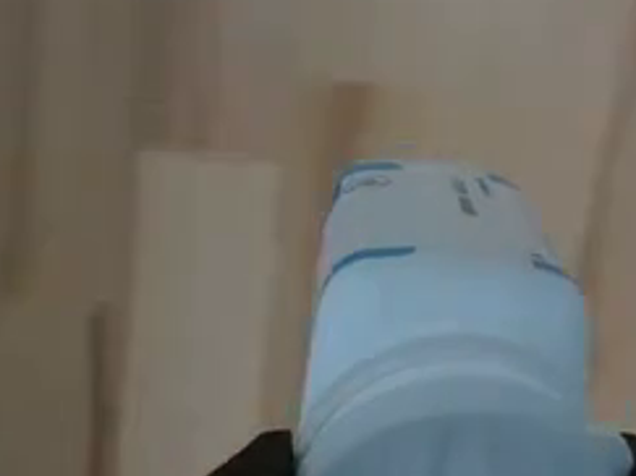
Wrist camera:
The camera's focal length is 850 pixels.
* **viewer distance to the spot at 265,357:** 0.268 m.
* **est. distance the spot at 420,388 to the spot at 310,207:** 0.171 m.
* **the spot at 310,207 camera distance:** 0.255 m.
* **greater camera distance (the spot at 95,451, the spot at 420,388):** The spot at 95,451.
